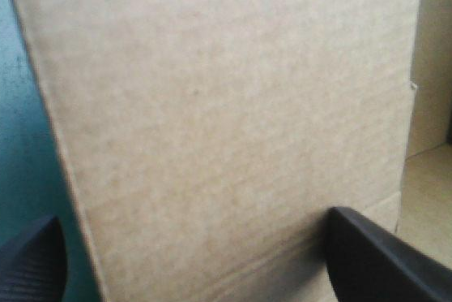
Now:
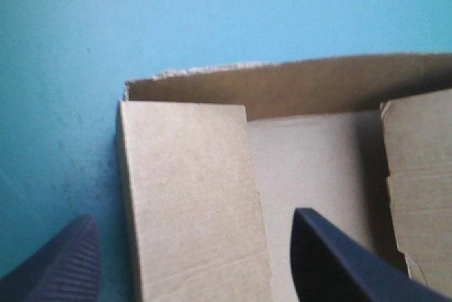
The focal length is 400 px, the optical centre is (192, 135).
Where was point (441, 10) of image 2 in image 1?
out of view
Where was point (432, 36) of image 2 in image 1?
out of view
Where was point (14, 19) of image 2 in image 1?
out of view
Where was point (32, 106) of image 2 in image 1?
out of view
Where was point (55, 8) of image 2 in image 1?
out of view
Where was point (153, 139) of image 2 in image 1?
out of view
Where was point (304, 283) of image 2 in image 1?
on the gripper
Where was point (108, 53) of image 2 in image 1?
out of view
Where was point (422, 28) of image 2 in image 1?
out of view
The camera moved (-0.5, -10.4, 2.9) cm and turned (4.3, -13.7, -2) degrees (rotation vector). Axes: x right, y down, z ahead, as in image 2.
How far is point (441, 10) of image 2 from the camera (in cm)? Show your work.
Match in image 1: out of view, so can't triangulate
Depth by eye ≈ 40.7 cm
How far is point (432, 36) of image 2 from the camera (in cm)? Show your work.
Match in image 1: out of view, so can't triangulate
Depth by eye ≈ 40.0 cm
